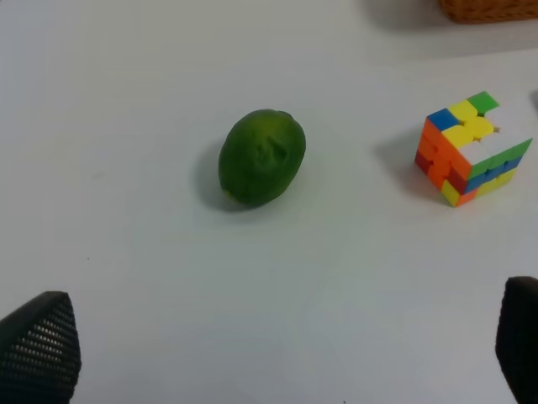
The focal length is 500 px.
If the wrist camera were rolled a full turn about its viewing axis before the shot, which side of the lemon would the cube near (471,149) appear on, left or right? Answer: right
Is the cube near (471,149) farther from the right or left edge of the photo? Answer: left
